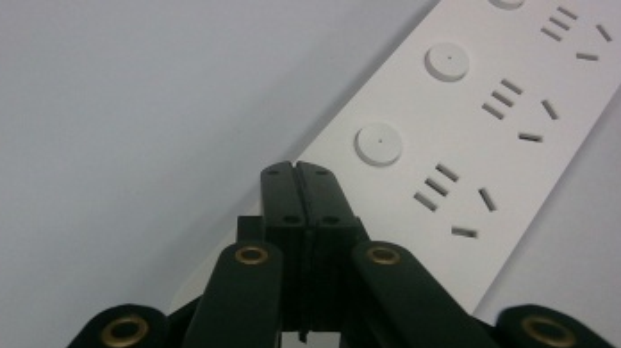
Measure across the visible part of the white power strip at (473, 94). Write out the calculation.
Physical size ≈ 6.7 cm
Endpoints: (404, 42), (566, 165)
Size in the image = √((566 − 404)² + (165 − 42)²) = 203 px
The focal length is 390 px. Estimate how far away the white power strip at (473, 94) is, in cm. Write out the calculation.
Distance = focal length × physical size / size in the image = 390 × 6.7 / 203 = 12.9 cm
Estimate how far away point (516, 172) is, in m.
0.123
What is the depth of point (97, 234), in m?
0.145
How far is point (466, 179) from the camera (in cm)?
12.2
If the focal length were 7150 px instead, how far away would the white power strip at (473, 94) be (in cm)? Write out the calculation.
Distance = focal length × physical size / size in the image = 7150 × 6.7 / 203 = 236.0 cm
